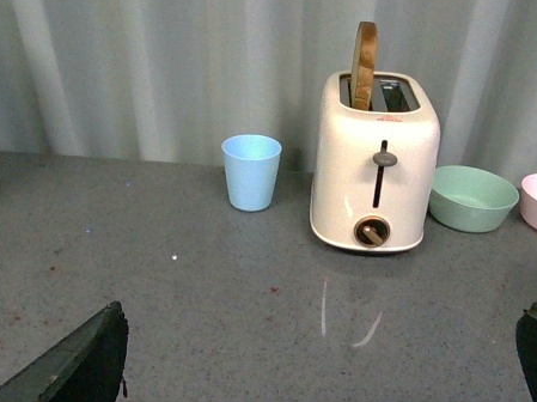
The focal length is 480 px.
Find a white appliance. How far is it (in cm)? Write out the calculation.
Location: (378, 153)
Edge pixels: (318, 156), (434, 168)
Apparent span = √((434 - 318)² + (168 - 156)²) = 117 px
Real span ≈ 12.5 cm
Distance = focal length · real span / apparent span = 480 · 12.5 / 117 = 51.3 cm
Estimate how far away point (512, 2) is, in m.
0.623
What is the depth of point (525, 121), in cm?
67.9
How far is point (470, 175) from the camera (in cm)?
70.5
